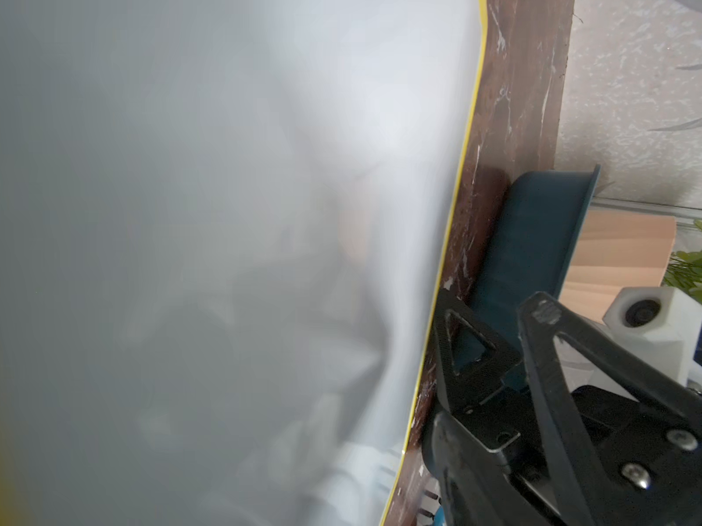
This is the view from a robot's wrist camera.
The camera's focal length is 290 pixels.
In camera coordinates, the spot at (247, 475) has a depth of 3.9 in.
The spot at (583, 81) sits 19.5 in from the camera.
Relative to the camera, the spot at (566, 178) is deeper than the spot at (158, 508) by 8.6 in.
